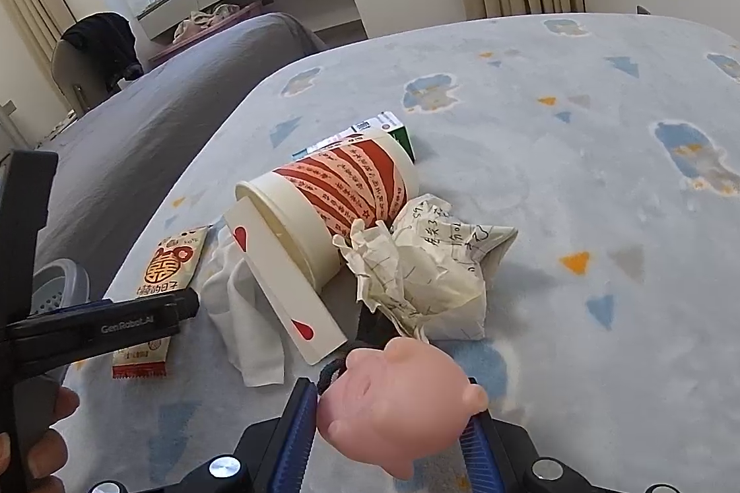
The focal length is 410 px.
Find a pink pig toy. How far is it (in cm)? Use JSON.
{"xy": [399, 403], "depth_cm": 9.6}
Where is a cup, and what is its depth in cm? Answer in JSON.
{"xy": [311, 200], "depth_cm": 17.6}
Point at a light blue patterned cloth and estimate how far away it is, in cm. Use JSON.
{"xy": [700, 317], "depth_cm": 14.2}
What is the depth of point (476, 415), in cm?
9.9
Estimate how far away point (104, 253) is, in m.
0.507
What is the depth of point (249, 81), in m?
0.796
